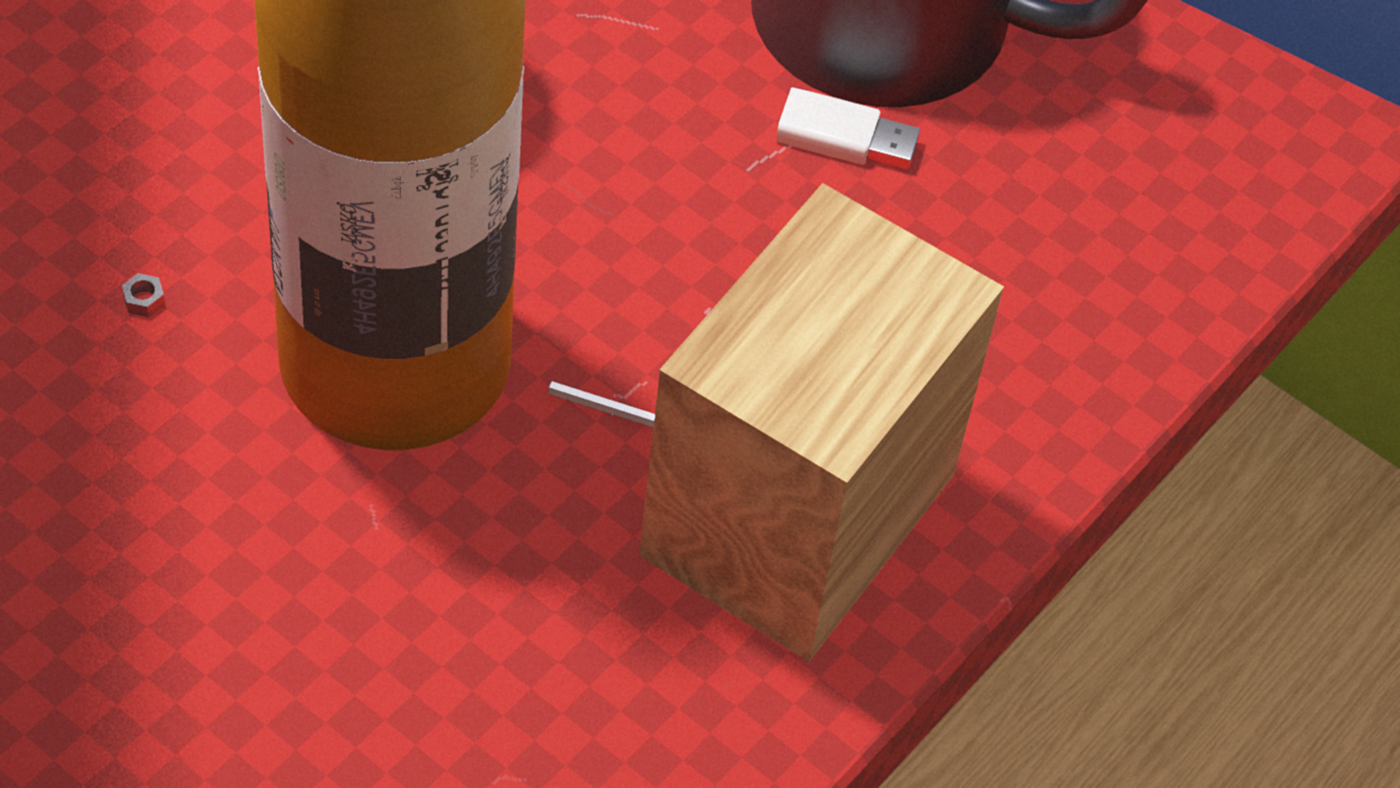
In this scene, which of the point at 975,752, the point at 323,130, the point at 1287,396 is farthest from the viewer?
the point at 1287,396

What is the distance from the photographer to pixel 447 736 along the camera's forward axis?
71.7 cm

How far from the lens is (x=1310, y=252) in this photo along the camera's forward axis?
0.82m

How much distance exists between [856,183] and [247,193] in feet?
0.54

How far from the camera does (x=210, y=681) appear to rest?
28.38 inches

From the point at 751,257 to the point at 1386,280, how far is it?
1.09m

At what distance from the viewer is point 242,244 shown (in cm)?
79.6

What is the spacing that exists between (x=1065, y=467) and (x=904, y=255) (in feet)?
0.32

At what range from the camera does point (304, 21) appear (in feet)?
2.12

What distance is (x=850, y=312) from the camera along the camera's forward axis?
2.290ft

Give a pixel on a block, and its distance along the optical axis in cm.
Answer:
[814, 419], 68.0 cm

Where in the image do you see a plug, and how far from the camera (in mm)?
(845, 130), 824 mm

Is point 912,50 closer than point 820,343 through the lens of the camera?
No

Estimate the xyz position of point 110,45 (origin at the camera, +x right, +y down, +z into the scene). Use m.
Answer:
(-0.163, -0.096, 0.832)

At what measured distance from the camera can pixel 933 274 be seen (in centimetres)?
70.6

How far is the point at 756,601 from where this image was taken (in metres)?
0.73

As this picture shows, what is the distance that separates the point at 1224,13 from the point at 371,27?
0.32 m

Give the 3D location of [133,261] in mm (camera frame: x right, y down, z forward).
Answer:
(-149, -35, 790)

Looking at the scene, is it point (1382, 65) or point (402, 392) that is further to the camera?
point (1382, 65)
